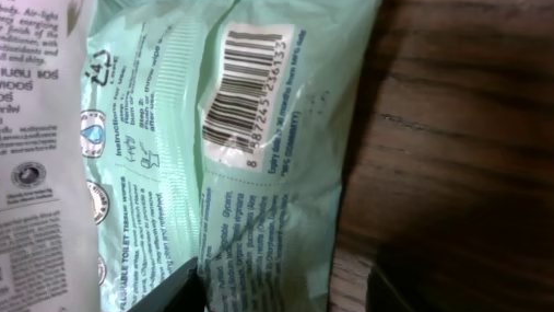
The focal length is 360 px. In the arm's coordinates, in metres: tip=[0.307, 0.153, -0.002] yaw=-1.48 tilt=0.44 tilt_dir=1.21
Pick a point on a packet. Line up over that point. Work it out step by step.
Packet: pixel (268, 151)
Spot straight below the gripper: (285, 280)
Gap right in the picture ≈ 0.000 m
Gap up in the picture ≈ 0.038 m
Picture right, in the arm's axes = (cos(yaw), sin(yaw)) = (cos(-1.48), sin(-1.48)) = (0.091, -0.996)
Picture up, in the arm's axes = (-sin(yaw), cos(yaw)) = (0.996, 0.091)
Move = gap right × picture right + gap up × picture up = 0.000 × (0.091, -0.996) + 0.038 × (0.996, 0.091) = (0.038, 0.003) m
Goal = tip + move = (0.307, 0.153) + (0.038, 0.003) = (0.345, 0.156) m
Distance to move = √(0.038² + 0.003²) = 0.038 m
Lined up to begin with (within 0.02 m)? 0.038 ≥ 0.02, so no
